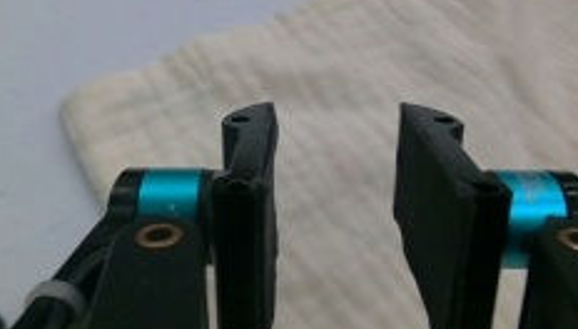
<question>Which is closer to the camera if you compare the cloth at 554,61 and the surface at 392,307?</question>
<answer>It's the surface at 392,307.</answer>
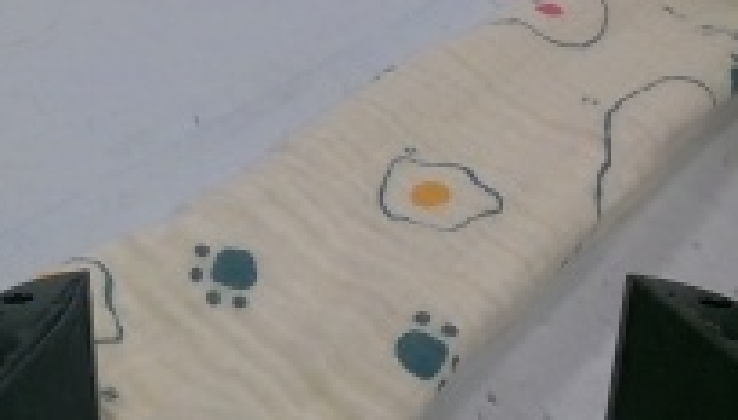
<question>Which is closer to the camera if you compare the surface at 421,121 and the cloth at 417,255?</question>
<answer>It's the cloth at 417,255.</answer>
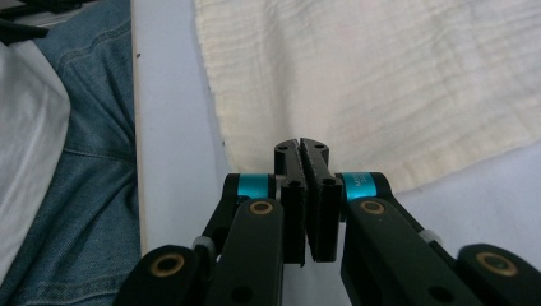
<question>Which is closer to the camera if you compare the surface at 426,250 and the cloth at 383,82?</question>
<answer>It's the surface at 426,250.</answer>
